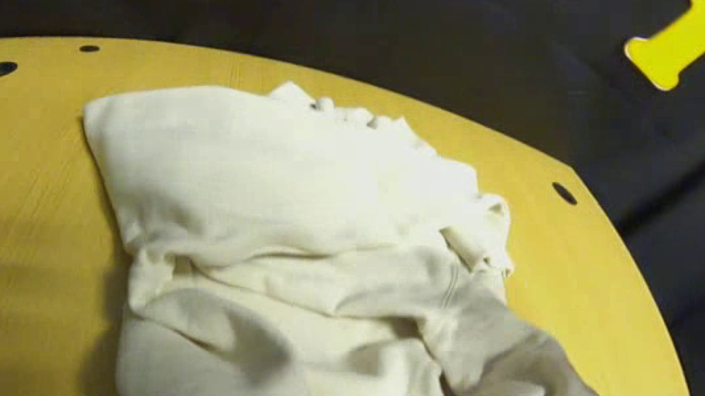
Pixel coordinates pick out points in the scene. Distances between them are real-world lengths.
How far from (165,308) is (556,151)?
759 mm

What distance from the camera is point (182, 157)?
0.267m

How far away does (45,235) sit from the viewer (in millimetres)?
227

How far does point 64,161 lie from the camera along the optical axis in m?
0.286

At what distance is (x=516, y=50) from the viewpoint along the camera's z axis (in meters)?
0.539

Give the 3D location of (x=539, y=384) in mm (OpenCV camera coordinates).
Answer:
(103, 98, 186)

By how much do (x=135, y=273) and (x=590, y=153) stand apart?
812 mm

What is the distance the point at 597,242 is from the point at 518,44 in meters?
0.346

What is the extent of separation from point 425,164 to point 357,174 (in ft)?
0.344

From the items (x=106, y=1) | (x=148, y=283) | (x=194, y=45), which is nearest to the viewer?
(x=148, y=283)

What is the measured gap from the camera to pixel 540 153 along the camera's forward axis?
75.0 cm

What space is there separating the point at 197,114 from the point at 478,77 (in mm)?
425

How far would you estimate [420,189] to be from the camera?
389mm

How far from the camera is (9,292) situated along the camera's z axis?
0.185 metres

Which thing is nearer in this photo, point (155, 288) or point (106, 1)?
point (155, 288)

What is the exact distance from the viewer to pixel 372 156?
402 mm

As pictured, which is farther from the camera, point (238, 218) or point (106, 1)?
point (106, 1)

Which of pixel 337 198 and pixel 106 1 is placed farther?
pixel 106 1

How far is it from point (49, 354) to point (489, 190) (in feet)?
1.642

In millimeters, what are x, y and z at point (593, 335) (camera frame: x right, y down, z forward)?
(280, 145, 398)

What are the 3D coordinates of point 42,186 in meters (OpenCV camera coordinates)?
(-0.226, -0.025, 0.258)

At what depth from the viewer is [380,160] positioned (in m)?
0.403

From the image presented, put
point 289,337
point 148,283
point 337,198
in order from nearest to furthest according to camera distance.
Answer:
point 148,283
point 289,337
point 337,198
